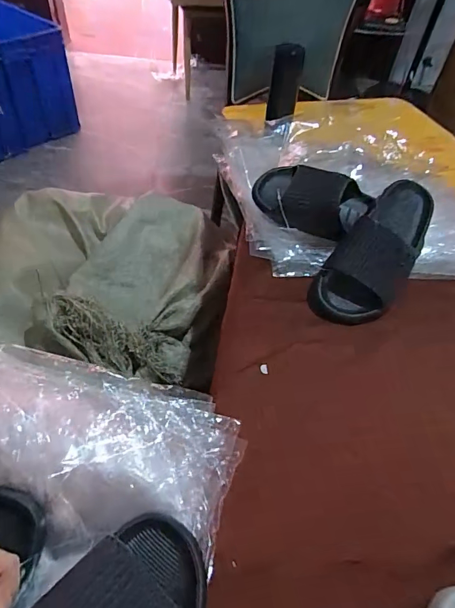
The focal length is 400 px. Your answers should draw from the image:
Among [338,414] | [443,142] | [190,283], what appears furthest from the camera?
[443,142]

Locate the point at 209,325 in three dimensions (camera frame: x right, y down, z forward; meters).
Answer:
(-0.038, 0.046, 0.844)

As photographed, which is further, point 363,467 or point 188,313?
point 188,313

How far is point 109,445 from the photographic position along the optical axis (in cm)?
37.3

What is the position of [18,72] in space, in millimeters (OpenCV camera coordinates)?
(-923, -1022, 1744)

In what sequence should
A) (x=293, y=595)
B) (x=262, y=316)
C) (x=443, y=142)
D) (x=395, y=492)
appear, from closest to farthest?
(x=293, y=595)
(x=395, y=492)
(x=262, y=316)
(x=443, y=142)

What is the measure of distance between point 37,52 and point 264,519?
1.982 metres

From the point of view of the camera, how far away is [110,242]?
3.108ft

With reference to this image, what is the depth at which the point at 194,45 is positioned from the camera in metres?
2.504

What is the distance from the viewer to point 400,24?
6.833ft

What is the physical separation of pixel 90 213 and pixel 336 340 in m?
0.735

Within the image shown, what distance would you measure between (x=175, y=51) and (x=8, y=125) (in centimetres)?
99.7

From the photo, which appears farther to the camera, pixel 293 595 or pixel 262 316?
pixel 262 316

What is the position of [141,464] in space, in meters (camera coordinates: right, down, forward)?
(-0.080, 0.150, 0.369)

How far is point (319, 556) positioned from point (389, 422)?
17.4cm

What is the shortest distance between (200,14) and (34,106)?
0.923 meters

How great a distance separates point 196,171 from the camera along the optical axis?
180.1 cm

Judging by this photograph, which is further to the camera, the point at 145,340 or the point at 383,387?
the point at 145,340

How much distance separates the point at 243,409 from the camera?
1.532ft

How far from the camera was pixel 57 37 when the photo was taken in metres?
1.642

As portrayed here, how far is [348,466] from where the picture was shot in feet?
1.431

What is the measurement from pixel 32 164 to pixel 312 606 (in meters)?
1.876

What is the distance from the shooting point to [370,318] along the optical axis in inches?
21.95
